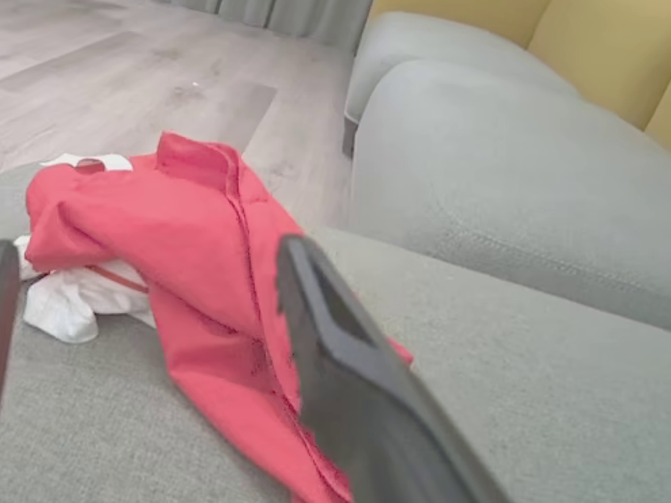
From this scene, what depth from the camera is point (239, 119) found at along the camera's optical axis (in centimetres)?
202.9

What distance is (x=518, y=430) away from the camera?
374mm

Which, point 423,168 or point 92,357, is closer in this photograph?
point 92,357

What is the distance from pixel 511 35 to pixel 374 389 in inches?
120.15

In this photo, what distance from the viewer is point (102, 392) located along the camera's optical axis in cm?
29.1

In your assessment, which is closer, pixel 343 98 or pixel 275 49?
pixel 343 98

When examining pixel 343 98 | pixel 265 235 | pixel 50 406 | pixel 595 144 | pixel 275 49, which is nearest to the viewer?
pixel 50 406

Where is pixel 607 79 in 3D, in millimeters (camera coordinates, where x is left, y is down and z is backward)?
(-705, -464, -1985)

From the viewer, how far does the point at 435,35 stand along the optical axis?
7.238 ft

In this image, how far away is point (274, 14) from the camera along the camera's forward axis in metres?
3.751

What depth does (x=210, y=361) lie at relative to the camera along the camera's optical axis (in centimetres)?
31.4

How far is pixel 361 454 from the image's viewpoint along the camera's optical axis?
0.261 ft

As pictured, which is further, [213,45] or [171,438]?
[213,45]

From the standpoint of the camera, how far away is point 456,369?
405 mm

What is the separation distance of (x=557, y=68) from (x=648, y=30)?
577mm

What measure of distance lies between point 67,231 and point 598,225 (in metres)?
0.678

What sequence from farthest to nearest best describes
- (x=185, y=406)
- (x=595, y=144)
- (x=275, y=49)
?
(x=275, y=49) → (x=595, y=144) → (x=185, y=406)

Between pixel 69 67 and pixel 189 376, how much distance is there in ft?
6.452

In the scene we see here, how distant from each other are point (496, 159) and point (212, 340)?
2.361 feet

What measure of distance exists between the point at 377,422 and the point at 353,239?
465 mm

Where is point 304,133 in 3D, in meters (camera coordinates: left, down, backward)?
(0.095, -0.367, -2.105)

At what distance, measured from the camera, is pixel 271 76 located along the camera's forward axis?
2.675 metres

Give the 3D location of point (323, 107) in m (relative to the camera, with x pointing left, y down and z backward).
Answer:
(0.043, -0.521, -2.458)
